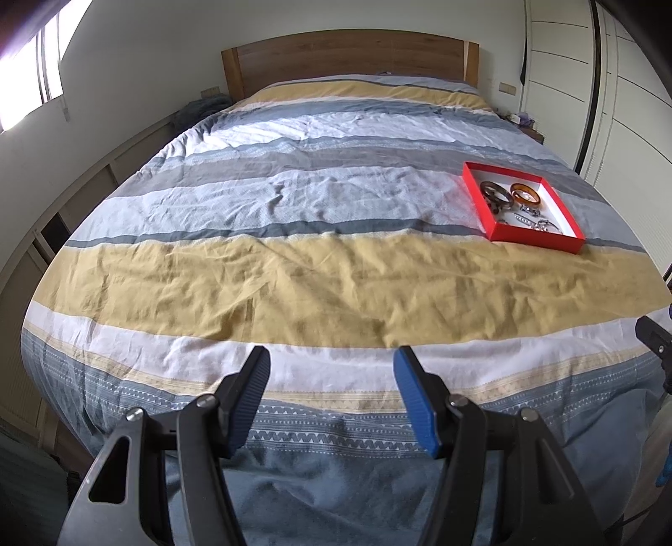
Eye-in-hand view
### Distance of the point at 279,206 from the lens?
40.9 cm

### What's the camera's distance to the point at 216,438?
6.2 cm

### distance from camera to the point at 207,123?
99.2 cm

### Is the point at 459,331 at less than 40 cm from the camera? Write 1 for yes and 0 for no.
1

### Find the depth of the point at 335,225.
36.3 cm

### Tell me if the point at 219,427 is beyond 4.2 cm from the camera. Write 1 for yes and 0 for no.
1

